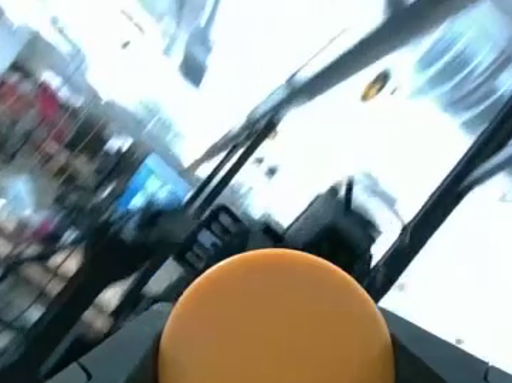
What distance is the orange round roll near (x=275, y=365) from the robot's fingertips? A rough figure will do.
The orange round roll near (x=275, y=365) is 3cm away.

